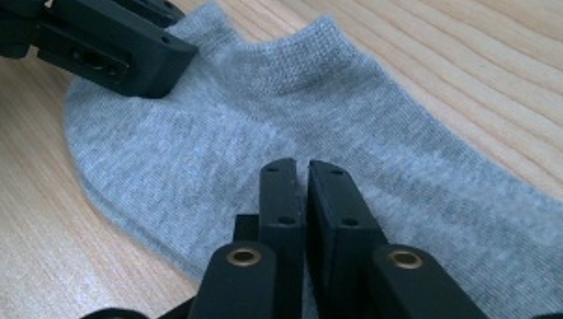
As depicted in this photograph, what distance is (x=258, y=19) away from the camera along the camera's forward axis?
0.15 meters

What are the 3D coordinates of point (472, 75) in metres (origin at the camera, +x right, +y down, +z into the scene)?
(0.063, -0.027, 0.136)

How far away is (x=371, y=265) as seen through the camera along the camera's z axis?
69 millimetres

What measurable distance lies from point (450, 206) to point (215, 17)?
0.313 ft

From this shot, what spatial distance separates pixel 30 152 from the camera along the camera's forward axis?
5.17 inches

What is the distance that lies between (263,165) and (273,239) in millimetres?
36

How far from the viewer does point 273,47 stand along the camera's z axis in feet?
0.43

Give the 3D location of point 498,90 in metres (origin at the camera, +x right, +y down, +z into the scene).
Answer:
(0.069, -0.022, 0.132)

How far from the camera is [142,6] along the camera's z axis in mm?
130

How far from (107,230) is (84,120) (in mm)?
37

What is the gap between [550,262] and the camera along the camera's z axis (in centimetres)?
8.8

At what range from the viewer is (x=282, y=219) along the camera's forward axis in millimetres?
78

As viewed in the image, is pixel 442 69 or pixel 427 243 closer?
pixel 427 243

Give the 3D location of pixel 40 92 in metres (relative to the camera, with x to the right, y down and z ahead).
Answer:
(-0.088, -0.025, 0.144)

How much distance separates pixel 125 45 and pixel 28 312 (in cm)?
8.2

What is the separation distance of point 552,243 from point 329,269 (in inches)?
2.07

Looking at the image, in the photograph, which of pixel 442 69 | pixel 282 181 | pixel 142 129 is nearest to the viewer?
pixel 282 181

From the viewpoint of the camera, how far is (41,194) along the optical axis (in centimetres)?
12.3

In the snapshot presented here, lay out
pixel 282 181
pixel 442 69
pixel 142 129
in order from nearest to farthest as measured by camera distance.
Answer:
1. pixel 282 181
2. pixel 142 129
3. pixel 442 69

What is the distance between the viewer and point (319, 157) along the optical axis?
0.11 meters

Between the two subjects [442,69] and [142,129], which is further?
[442,69]

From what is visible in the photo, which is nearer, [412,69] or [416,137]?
[416,137]
